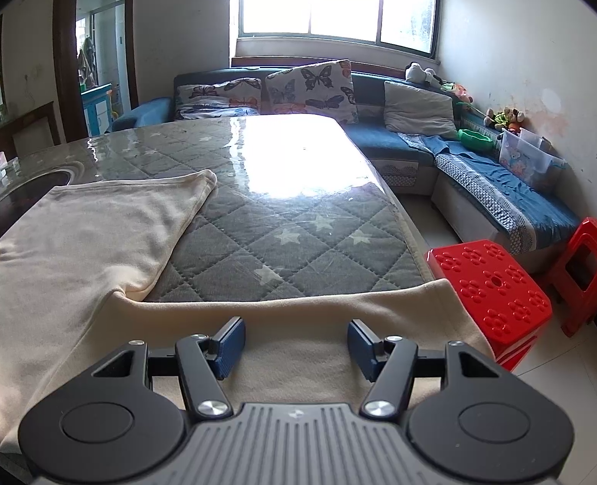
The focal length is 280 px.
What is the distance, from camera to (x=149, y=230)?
0.771 ft

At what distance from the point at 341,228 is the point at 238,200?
11.3 cm

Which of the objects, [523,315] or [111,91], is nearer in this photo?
[523,315]

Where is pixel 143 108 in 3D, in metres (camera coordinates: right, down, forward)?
(-0.960, -0.846, 1.443)

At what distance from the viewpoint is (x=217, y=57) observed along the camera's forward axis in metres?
1.752

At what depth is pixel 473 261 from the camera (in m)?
0.543

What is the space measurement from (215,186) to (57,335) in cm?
23.6

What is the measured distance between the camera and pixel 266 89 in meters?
1.783

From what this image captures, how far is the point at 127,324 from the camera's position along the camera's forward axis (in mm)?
153

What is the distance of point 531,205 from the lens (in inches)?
41.53

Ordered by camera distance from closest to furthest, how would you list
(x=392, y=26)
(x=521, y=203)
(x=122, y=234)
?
(x=122, y=234), (x=521, y=203), (x=392, y=26)

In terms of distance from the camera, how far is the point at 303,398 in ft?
0.449

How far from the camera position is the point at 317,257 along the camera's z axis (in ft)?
0.753

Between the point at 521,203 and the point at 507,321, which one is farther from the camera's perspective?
the point at 521,203

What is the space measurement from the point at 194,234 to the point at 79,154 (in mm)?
474

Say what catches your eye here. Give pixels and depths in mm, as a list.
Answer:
- blue sofa [468,175]: 1267 mm
- quilted grey table cover [288,236]: 249 mm
- cream garment [78,240]: 223 mm

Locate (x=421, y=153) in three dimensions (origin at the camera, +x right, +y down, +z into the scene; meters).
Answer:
(0.716, -0.523, 1.499)

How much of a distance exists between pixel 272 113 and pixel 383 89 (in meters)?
0.869
